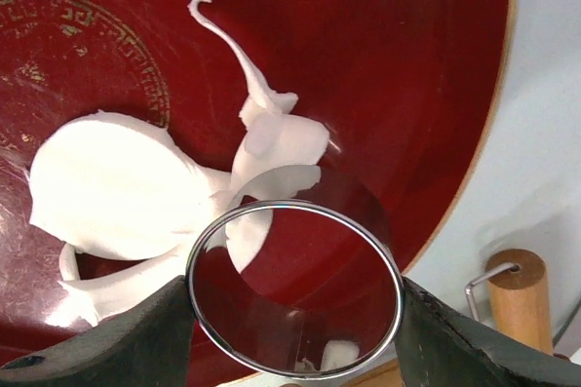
**If paper is unrolled rightward across the image from beyond both, which of the wooden rolling pin seen at [519, 293] or the thin strip seen at [250, 70] vanishes under it second?
(1) the wooden rolling pin (2) the thin strip**
(1)

**If the wooden rolling pin seen at [519, 293] and the thin strip seen at [250, 70] were both pushed leftward across the camera's view, which of the wooden rolling pin seen at [519, 293] or the thin strip seen at [250, 70] would be in the lead?
(1) the wooden rolling pin (2) the thin strip**
(2)

**Someone directly behind the camera, looking where it looks, wants to face the round red plate seen at [426, 117]. Should they turn left or right?
(1) left (2) right**
(2)

